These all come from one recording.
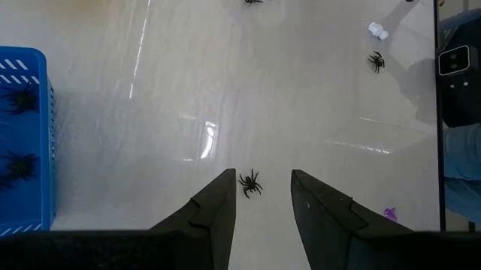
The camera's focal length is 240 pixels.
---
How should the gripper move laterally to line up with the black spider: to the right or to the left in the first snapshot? Left
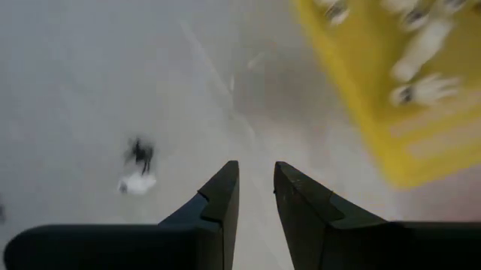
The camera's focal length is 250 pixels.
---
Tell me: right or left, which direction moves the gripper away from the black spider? Right
